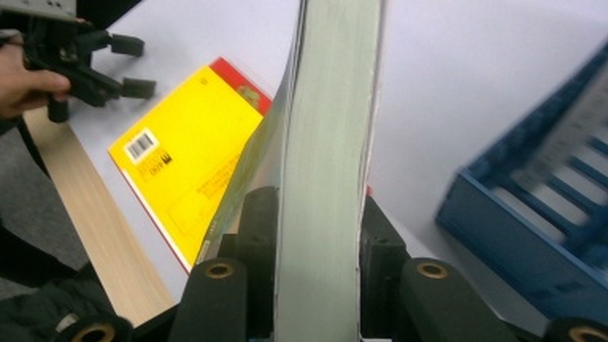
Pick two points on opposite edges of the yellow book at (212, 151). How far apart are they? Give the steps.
Actual span ≈ 14.5 cm
Endpoints: (146, 209), (257, 112)
Span in the image = √((257 − 146)² + (209 − 112)²) = 147 px
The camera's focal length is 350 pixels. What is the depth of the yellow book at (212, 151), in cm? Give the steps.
Distance from the camera = focal length × actual span ÷ span in the image = 350 × 14.5 ÷ 147 = 34.5 cm
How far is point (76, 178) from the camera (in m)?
0.44
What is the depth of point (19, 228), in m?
1.27
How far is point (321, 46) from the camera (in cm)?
7.2
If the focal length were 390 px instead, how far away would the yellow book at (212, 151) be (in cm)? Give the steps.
Distance from the camera = focal length × actual span ÷ span in the image = 390 × 14.5 ÷ 147 = 38.5 cm
